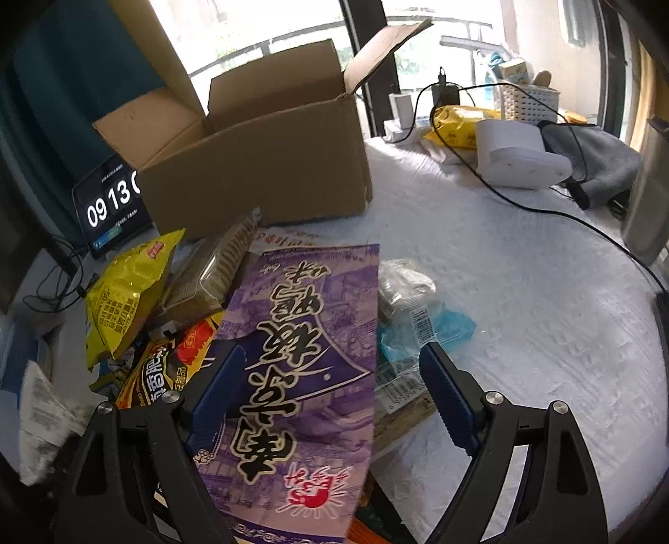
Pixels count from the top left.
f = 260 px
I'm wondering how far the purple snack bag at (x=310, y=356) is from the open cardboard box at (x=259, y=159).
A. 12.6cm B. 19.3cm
B.
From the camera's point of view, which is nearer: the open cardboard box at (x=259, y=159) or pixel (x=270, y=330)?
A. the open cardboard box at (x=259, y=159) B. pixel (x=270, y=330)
B.
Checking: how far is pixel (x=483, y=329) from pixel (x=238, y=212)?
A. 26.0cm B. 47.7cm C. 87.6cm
A.
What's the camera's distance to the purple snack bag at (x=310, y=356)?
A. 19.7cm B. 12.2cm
B.
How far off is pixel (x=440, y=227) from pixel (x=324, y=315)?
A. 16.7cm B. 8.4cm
A.
